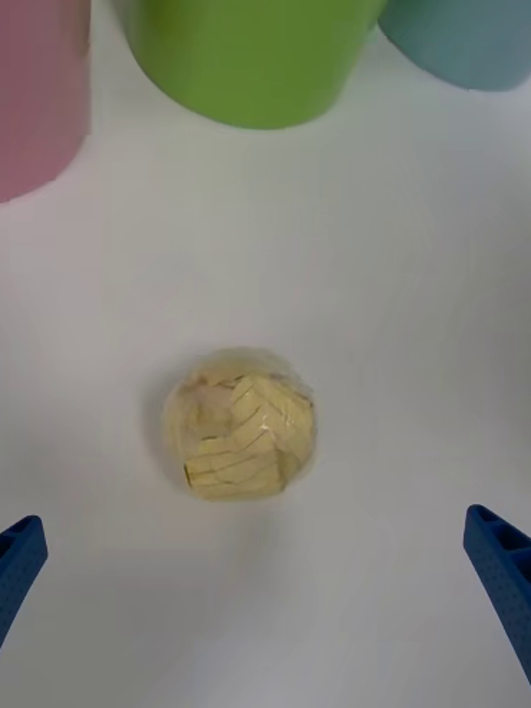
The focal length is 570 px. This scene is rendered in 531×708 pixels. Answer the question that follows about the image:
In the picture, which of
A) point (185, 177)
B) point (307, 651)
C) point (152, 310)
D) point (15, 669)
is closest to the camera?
point (15, 669)

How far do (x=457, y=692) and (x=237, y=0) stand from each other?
34.6 centimetres

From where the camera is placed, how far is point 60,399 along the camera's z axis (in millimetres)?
256

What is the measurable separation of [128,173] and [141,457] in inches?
6.61

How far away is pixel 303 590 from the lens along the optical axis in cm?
24.5

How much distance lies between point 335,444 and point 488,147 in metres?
0.263

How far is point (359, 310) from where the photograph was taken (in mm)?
317

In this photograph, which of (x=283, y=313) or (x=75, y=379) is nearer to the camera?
(x=75, y=379)

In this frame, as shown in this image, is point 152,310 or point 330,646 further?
point 152,310

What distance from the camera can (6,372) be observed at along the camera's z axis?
25.7 cm

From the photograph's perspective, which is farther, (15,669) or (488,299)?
(488,299)

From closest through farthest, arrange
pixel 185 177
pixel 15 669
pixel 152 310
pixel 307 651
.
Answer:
pixel 15 669
pixel 307 651
pixel 152 310
pixel 185 177

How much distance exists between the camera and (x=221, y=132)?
35.3cm

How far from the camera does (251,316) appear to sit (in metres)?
0.299

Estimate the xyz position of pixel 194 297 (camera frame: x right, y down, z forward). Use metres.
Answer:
(-0.037, -0.029, 0.297)

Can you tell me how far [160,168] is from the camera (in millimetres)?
330

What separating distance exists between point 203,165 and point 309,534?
8.63 inches

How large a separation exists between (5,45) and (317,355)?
19.4 centimetres

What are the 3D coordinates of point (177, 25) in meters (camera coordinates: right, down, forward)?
(-0.049, -0.182, 0.314)

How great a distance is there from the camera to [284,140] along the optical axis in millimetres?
363

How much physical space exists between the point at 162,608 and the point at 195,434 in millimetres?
76

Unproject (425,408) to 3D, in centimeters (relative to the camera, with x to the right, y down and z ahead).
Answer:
(8.5, 2.9, 29.9)

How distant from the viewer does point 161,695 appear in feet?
0.704
